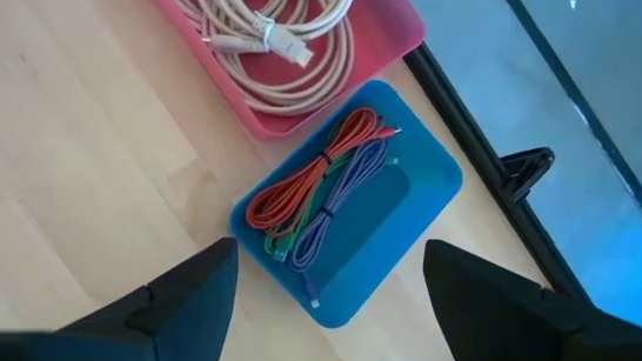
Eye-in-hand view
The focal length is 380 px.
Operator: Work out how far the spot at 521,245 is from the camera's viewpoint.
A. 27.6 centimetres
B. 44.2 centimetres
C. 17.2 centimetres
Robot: B.
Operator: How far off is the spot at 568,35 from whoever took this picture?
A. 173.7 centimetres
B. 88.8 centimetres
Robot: A.
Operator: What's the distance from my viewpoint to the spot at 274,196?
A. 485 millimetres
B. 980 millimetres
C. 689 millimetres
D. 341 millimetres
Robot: D.
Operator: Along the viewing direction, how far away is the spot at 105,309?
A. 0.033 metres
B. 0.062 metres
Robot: B.
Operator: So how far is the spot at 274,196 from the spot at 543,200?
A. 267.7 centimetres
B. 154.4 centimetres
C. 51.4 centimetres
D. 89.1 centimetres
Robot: B.
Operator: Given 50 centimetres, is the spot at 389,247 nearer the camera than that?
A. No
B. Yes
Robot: B.
